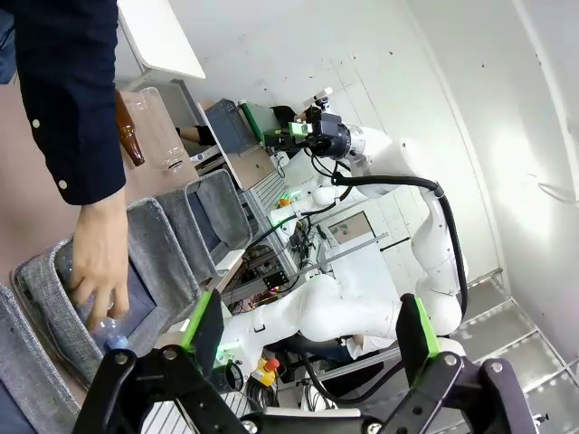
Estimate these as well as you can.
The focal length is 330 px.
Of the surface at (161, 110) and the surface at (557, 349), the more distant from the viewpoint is the surface at (557, 349).
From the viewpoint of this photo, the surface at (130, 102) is 0.77 metres away.
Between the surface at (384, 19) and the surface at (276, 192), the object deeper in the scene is the surface at (384, 19).
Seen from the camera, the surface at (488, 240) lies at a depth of 3.59 metres.
